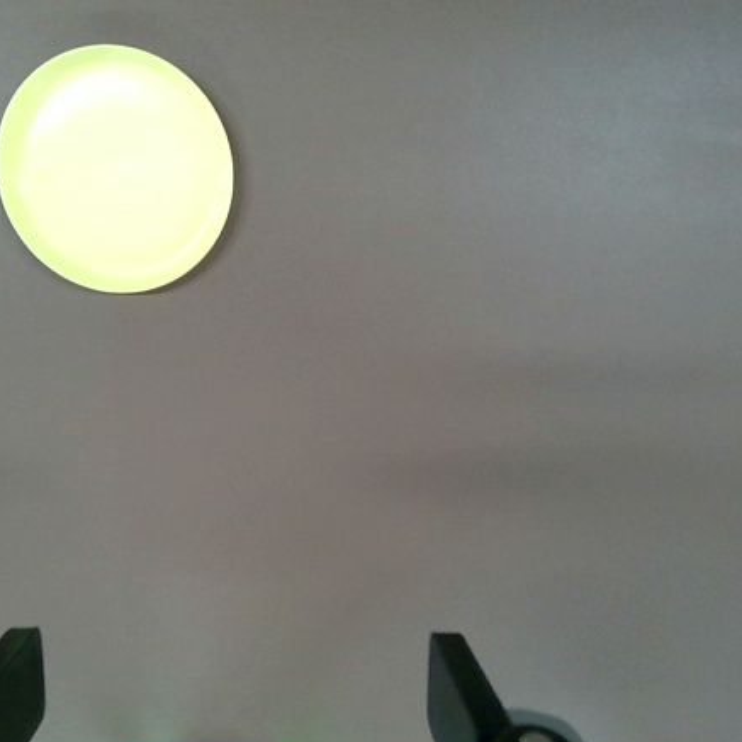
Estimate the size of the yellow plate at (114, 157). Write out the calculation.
Real size: about 18.4 cm
Edges: (26, 81), (203, 257)
Size in the image = sqrt((203 - 26)^2 + (257 - 81)^2) = 250 px
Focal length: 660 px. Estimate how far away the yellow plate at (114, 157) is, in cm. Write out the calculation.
Distance = focal length * real size / size in the image = 660 * 18.4 / 250 = 48.6 cm
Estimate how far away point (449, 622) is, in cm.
66.4
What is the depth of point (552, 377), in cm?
59.1
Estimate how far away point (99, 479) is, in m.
0.607
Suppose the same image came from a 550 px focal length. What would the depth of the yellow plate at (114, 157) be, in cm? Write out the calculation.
Distance = focal length * real size / size in the image = 550 * 18.4 / 250 = 40.5 cm
